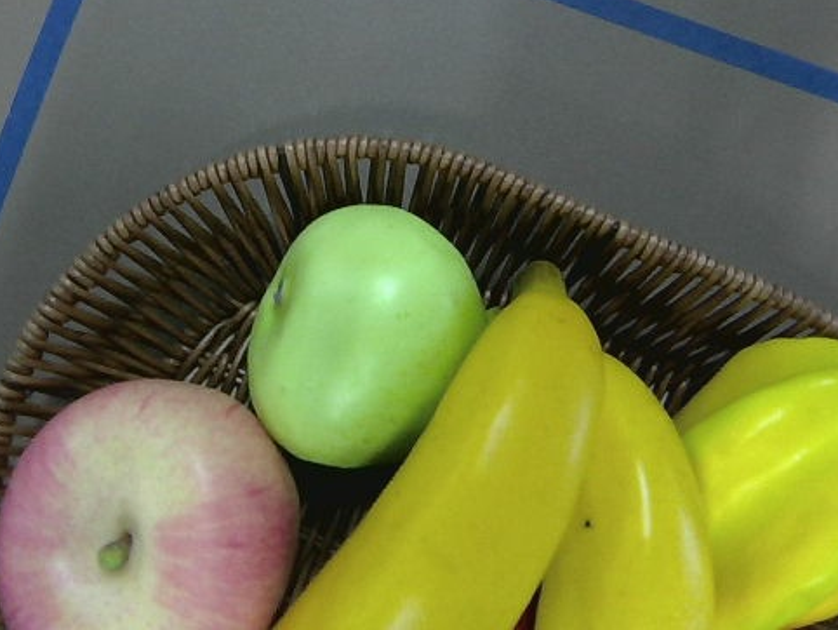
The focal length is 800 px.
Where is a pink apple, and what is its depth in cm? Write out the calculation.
Pixel: (148, 512)
Opposite edges: (2, 504), (298, 504)
Apparent size = 298 - 2 = 296 px
Actual size ~ 7.7 cm
Distance = focal length * actual size / apparent size = 800 * 7.7 / 296 = 20.8 cm
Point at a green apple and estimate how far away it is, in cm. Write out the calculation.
Pixel: (372, 312)
Opposite edges: (289, 449), (425, 222)
Apparent size = sqrt((425 - 289)**2 + (449 - 222)**2) = 265 px
Actual size ~ 7.3 cm
Distance = focal length * actual size / apparent size = 800 * 7.3 / 265 = 22.0 cm
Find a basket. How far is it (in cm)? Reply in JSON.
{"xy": [155, 303], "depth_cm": 26.5}
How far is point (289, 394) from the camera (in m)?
0.21
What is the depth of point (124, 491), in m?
0.20
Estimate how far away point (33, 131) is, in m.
0.29
